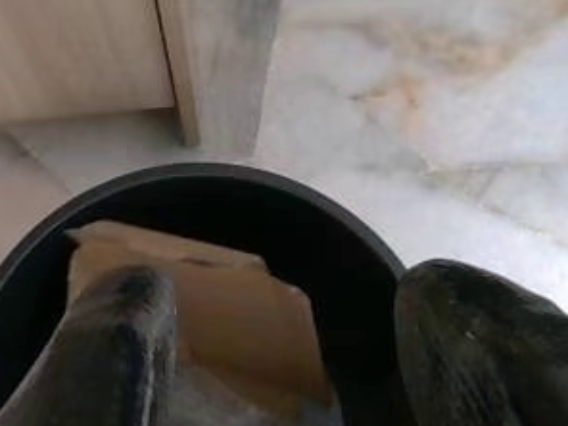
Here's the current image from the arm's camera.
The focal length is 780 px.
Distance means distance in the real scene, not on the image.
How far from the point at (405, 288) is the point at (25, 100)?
59.2 centimetres
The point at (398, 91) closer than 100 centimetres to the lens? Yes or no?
yes
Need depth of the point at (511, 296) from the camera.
8.3 centimetres
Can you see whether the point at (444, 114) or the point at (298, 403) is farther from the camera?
the point at (444, 114)
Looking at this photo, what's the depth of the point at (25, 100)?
63.5 centimetres
